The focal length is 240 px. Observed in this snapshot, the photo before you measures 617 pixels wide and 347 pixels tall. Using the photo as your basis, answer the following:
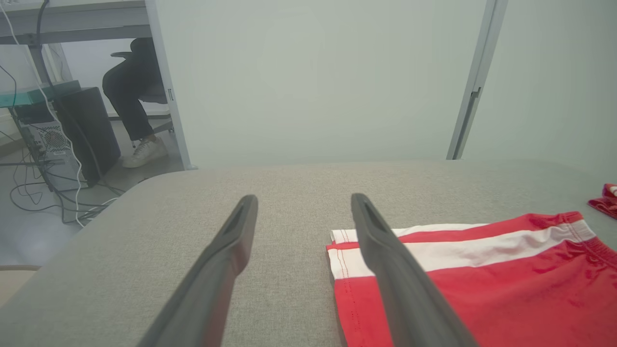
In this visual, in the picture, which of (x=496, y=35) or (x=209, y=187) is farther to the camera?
(x=496, y=35)

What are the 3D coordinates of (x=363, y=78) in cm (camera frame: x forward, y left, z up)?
(75.4, -17.6, 34.0)

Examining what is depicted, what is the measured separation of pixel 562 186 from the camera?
17.52 inches

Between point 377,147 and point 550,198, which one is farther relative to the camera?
point 377,147

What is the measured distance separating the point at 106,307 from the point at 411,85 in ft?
2.93

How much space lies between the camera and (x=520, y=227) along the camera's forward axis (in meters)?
0.28

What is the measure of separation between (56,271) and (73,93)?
1.21 metres

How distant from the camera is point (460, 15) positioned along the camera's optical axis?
68.5 centimetres

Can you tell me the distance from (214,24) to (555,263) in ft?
2.87

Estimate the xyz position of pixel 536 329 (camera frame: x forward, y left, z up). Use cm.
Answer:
(19.5, -20.1, -12.9)

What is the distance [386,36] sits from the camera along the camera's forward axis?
703 mm

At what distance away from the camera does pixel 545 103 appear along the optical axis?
82.1 cm

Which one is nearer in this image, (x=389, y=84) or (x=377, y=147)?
(x=389, y=84)

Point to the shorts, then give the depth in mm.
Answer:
[482, 288], 233 mm

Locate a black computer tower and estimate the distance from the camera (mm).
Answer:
[89,130], 1201 mm

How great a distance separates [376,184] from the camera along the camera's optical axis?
435 mm

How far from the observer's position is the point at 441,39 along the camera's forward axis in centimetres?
71.3

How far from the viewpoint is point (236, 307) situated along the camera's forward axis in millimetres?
229

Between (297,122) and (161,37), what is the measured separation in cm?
47.1
